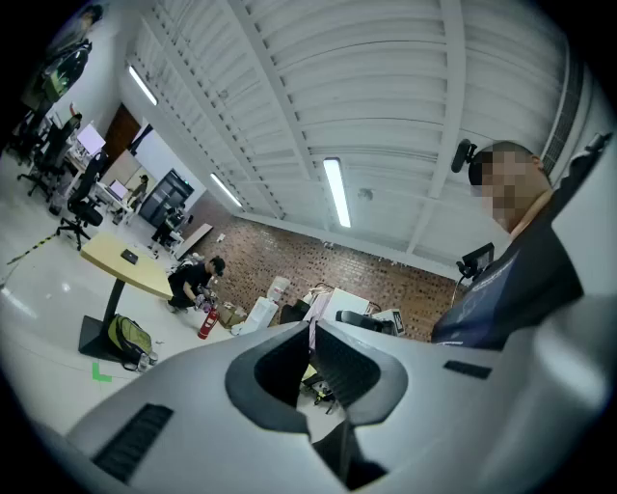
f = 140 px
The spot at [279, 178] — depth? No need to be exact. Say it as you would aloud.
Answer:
two hundred sixty-six centimetres
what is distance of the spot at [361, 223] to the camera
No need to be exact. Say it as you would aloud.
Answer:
two hundred seventy-three centimetres
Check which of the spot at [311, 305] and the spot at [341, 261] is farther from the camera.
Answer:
the spot at [341, 261]
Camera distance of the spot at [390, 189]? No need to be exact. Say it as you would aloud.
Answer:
one hundred seventy-eight centimetres
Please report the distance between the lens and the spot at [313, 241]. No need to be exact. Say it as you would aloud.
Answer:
three hundred fourteen centimetres
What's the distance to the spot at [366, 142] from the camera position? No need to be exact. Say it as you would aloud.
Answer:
one hundred forty centimetres
